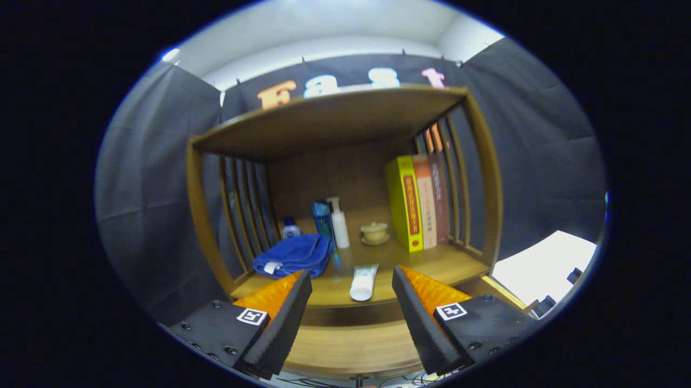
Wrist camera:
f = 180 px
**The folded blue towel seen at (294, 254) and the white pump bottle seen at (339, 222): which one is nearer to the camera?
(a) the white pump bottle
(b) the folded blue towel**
b

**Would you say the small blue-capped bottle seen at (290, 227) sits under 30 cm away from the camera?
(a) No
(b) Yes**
a

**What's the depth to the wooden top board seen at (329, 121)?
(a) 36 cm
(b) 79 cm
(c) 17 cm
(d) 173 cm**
a

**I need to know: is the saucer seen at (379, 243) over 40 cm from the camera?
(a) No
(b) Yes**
b

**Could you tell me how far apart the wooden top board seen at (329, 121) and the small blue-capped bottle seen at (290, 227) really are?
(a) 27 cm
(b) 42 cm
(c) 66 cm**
b

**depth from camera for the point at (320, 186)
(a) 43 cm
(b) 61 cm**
b

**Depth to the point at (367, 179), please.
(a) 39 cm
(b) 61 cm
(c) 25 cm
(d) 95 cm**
b

